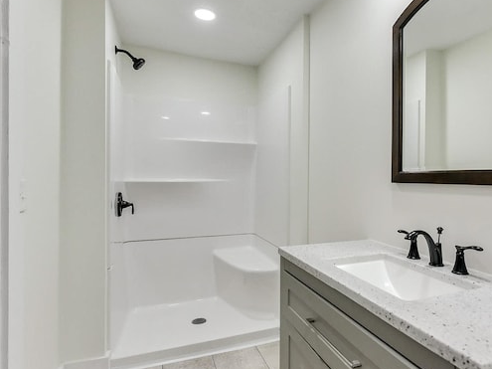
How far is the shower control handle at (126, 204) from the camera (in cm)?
240.4
